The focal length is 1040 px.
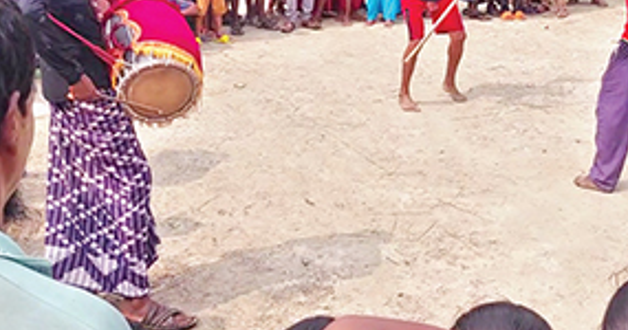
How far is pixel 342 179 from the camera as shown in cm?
596

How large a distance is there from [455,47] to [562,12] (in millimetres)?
3783

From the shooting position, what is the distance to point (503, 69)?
838cm

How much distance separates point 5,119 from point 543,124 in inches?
225

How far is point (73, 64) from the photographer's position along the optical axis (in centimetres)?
404

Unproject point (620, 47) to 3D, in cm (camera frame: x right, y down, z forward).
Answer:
(169, -65, 559)

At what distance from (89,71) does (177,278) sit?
45.0 inches

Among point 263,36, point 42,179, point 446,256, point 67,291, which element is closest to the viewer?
point 67,291

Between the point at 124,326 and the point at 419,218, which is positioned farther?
the point at 419,218

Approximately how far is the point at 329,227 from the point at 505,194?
103 centimetres

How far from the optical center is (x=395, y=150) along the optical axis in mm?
6432

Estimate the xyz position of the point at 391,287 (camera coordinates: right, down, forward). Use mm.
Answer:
(339, 533, 4570)

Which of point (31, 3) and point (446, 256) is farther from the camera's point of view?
point (446, 256)

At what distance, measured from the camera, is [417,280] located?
461 cm

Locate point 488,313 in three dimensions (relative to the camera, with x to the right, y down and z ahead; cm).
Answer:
(38, 32, 224)

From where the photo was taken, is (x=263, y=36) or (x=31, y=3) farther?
(x=263, y=36)

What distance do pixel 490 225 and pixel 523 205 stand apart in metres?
0.35

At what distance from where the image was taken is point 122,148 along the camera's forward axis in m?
4.24

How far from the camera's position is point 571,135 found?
664 cm

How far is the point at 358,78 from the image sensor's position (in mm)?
8161

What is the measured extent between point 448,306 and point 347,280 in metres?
0.52

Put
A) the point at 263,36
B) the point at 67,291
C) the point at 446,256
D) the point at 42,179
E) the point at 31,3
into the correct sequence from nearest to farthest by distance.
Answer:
the point at 67,291 < the point at 31,3 < the point at 446,256 < the point at 42,179 < the point at 263,36

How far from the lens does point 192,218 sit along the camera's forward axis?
5.47 meters
